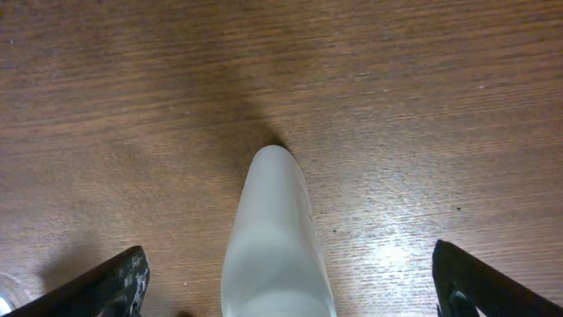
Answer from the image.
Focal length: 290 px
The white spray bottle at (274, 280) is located 24 millimeters from the end effector's fingertips.
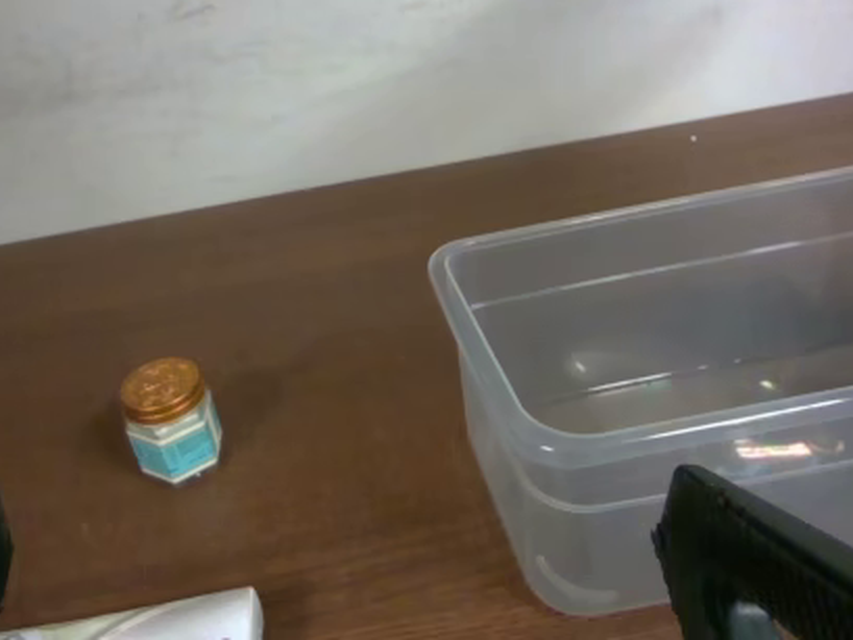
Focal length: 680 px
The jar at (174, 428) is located 237 millimeters from the end effector's fingertips.
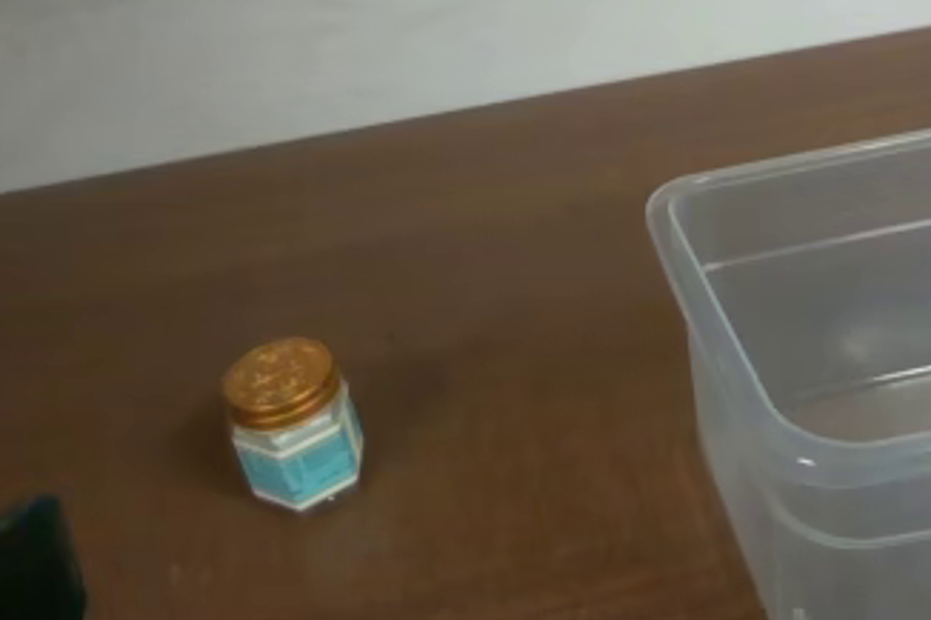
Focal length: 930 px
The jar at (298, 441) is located 238 millimeters from the end effector's fingertips.
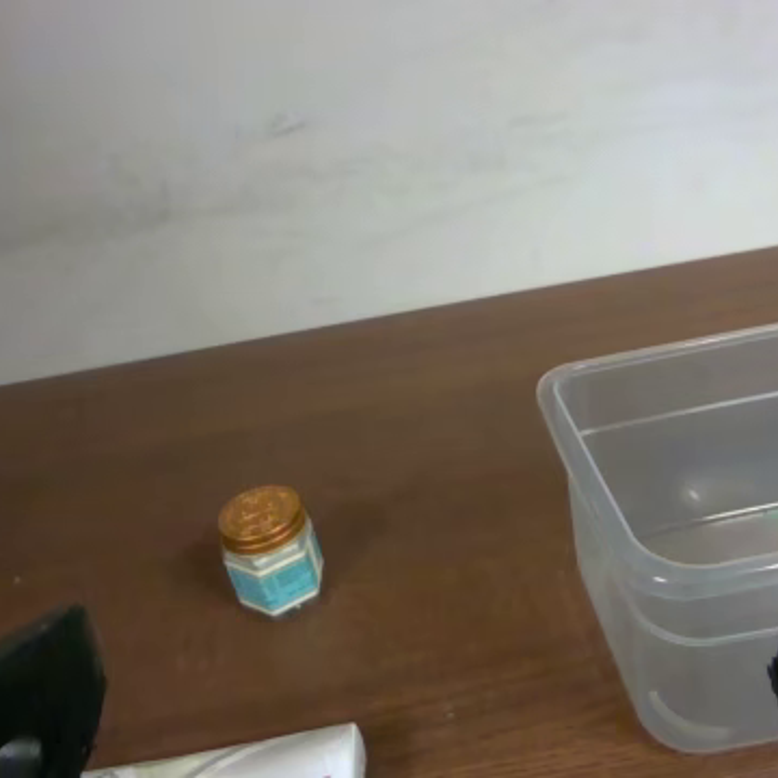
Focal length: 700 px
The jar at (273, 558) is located 237 millimeters from the end effector's fingertips.
